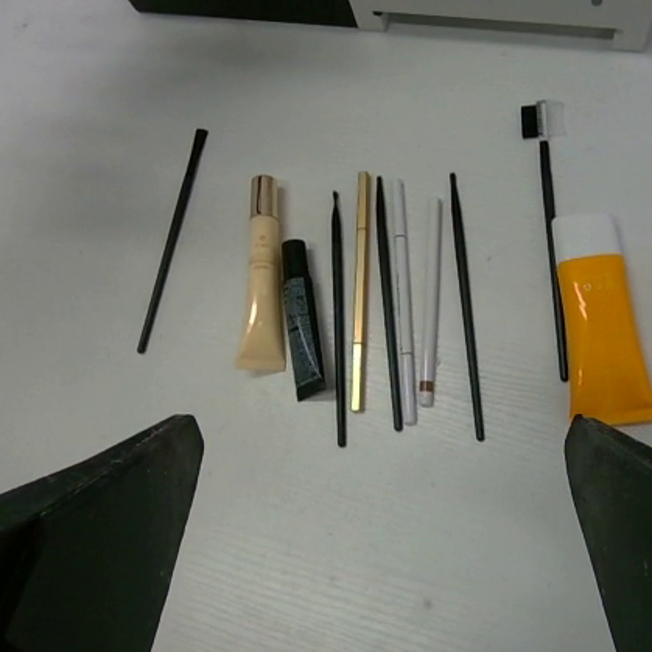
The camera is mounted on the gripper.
With respect to the fingers, the white pencil located at (x=431, y=322) is located on the right.
With respect to the gripper tips, the lateral displacement of the small black tube located at (x=299, y=297) is 0.05 m to the left.
For the fingers to line up with the beige tube located at (x=262, y=352), the hand should shift 0.07 m to the left.
